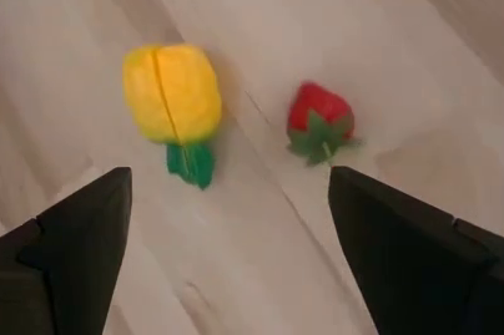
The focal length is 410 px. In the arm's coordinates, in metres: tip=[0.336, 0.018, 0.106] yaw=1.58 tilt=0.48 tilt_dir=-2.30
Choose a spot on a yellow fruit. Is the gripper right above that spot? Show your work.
Yellow fruit: at (172, 96)
Spot straight below the gripper: (290, 145)
Gap right in the picture: about -0.052 m
Gap up in the picture: about 0.023 m
Picture right, in the arm's axes = (cos(yaw), sin(yaw)) = (cos(1.58), sin(1.58)) = (-0.009, 1.000)
Picture up, in the arm's axes = (-sin(yaw), cos(yaw)) = (-1.000, -0.009)
Move = gap right * picture right + gap up * picture up = -0.052 * (-0.009, 1.000) + 0.023 * (-1.000, -0.009) = (-0.023, -0.052) m
Goal = tip + move = (0.336, 0.018) + (-0.023, -0.052) = (0.313, -0.034) m
Length of the move = sqrt((-0.023)^2 + (-0.052)^2) = 0.057 m
Lined up (within 0.02 m)? 0.057 >= 0.02, so no
